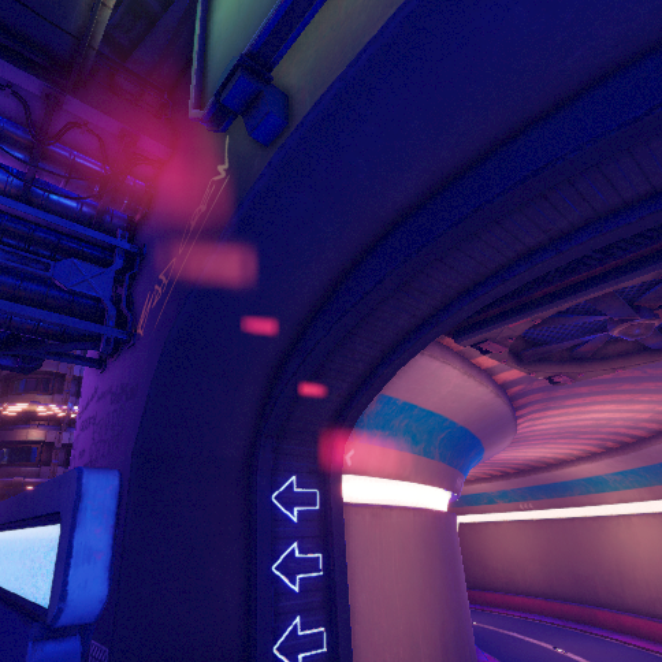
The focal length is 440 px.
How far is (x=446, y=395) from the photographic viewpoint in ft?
42.9

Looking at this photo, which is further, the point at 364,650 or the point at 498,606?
the point at 498,606

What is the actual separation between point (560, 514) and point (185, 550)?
39.4 metres

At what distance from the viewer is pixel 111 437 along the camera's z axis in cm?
863

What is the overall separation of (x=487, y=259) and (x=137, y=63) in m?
11.3

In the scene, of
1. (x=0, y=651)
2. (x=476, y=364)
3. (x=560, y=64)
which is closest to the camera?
(x=0, y=651)

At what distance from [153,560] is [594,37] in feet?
31.4

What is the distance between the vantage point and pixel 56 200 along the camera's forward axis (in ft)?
32.2

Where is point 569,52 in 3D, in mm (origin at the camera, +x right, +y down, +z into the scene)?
(2703, -3169, 5580)

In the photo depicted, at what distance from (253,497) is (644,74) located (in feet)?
28.8

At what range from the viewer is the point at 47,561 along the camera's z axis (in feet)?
8.88

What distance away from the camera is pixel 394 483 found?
46.5 feet

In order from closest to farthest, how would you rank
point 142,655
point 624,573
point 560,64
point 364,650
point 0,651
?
point 0,651, point 560,64, point 142,655, point 364,650, point 624,573

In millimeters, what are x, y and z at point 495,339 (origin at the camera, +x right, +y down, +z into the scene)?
(3578, 241, 10053)

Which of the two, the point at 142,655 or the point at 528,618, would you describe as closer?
the point at 142,655

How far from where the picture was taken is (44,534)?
9.60ft

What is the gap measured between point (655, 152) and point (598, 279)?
2509 mm

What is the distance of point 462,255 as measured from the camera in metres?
8.04

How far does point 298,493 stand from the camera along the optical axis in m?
9.80

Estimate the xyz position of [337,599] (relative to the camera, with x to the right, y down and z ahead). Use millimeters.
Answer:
(117, 5888, 9203)

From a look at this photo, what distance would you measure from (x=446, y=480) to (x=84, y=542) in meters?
16.2

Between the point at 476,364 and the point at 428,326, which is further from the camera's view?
the point at 476,364

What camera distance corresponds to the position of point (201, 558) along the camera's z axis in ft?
25.4
